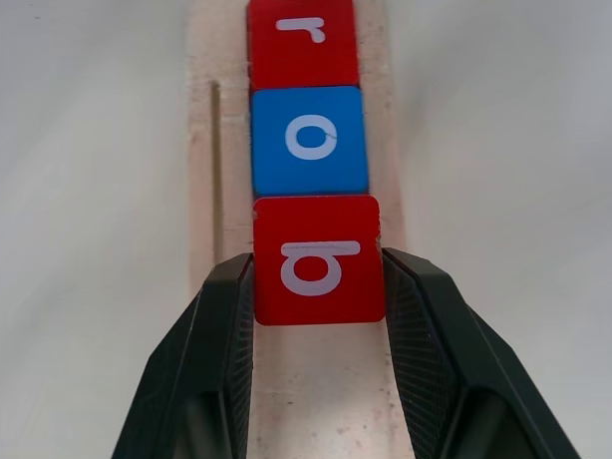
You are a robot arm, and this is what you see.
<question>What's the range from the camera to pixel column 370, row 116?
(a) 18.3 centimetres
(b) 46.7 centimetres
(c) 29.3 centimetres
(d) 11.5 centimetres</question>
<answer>d</answer>
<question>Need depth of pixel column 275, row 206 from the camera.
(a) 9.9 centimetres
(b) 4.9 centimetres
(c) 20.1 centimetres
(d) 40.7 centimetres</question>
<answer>a</answer>
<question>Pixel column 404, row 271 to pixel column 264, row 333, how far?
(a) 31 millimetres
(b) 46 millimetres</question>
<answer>b</answer>
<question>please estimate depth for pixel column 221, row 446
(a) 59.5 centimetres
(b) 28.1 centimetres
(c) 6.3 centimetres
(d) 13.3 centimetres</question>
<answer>c</answer>
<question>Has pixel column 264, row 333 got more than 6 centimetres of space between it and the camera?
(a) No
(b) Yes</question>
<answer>b</answer>
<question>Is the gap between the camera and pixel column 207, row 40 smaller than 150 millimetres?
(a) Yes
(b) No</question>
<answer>a</answer>
